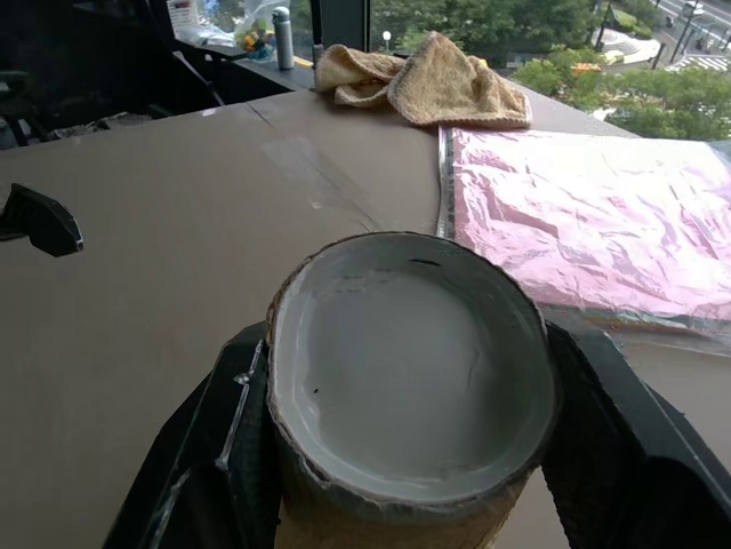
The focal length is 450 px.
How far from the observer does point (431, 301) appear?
0.290 ft

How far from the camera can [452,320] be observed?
86 mm

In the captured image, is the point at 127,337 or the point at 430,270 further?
the point at 127,337

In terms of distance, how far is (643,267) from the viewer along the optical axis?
1.112 ft

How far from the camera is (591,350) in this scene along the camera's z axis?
0.073 metres

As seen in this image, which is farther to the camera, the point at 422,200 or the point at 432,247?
the point at 422,200

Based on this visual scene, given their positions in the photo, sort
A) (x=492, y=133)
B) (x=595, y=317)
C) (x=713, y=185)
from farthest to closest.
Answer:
(x=492, y=133)
(x=713, y=185)
(x=595, y=317)

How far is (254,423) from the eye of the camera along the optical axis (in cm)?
6.8

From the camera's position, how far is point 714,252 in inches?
13.82

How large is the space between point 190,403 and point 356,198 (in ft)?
1.258

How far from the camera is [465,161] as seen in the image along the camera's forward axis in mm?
456

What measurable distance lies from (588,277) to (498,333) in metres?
0.285

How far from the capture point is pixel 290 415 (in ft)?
0.236

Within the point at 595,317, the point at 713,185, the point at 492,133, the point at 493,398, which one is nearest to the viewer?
the point at 493,398

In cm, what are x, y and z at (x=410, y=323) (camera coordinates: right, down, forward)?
(1.0, 0.9, 8.6)

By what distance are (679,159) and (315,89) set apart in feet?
1.496

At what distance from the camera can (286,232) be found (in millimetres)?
400

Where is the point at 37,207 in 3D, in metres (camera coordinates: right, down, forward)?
(-0.171, -0.037, 0.233)

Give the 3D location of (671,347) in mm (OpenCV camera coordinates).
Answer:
(218, 49, 310)

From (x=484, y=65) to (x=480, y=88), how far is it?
4.9 cm

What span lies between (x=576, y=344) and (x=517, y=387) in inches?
0.47
